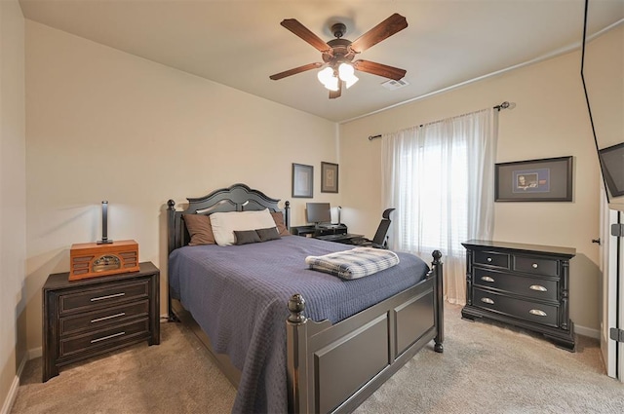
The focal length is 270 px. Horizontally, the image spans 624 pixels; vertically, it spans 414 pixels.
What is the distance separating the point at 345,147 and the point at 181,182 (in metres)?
2.89

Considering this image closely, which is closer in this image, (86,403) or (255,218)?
(86,403)

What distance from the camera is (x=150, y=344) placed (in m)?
2.35

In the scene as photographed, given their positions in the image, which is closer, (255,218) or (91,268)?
(91,268)

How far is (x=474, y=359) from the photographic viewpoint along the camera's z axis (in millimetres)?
2150

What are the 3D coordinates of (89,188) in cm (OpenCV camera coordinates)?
(-209, -17, 251)

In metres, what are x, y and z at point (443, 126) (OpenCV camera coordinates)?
(1.73, -1.07, 3.52)

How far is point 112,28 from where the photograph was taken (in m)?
2.33

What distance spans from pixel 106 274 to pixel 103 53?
2113mm

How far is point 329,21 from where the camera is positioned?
7.20ft

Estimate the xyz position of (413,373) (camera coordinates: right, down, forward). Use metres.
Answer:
(0.75, 1.24, 1.97)

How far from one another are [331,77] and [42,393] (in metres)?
3.11

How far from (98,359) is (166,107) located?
2.49m

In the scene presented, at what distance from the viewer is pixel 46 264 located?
2.30m

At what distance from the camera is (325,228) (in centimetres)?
427

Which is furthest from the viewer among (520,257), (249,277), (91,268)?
(520,257)

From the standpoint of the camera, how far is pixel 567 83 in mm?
2633

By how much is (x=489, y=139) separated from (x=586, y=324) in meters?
2.06

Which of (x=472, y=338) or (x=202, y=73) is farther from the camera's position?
(x=202, y=73)

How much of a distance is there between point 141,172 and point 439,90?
3709 millimetres

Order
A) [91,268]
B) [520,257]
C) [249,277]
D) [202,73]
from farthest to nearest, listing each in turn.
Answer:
[202,73], [520,257], [91,268], [249,277]

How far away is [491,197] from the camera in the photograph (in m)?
3.10

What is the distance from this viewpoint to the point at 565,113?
2.64 m
